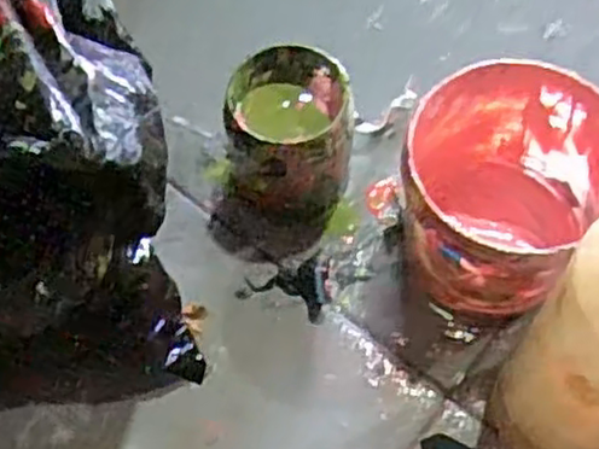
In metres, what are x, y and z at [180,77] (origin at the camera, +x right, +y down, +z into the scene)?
(-0.091, -0.112, 0.659)

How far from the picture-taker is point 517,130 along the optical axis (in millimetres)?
564

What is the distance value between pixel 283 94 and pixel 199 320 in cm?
15.9

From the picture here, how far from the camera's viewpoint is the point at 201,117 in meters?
0.65

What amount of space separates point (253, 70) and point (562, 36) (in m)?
0.27

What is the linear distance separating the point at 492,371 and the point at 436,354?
3.7 cm

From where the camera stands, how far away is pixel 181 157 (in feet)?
2.05

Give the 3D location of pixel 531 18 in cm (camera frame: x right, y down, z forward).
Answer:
(17.8, -15.8, 66.5)

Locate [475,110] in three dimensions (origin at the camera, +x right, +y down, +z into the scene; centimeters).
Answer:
(11.3, -7.3, 55.6)

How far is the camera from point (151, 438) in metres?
0.55

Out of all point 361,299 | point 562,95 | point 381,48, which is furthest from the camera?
point 381,48

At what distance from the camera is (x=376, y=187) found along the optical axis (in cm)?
60.6

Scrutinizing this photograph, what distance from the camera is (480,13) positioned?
667mm

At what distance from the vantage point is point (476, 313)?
554 mm

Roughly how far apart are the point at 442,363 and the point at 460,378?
0.048ft

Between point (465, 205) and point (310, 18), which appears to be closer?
point (465, 205)

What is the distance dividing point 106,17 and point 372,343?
267mm

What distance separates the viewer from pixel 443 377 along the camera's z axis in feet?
1.85

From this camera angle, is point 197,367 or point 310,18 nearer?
point 197,367

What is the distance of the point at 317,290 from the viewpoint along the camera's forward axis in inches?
22.95

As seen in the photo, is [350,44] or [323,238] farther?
[350,44]

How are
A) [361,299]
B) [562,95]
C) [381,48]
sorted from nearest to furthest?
[562,95]
[361,299]
[381,48]

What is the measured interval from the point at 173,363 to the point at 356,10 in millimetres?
319
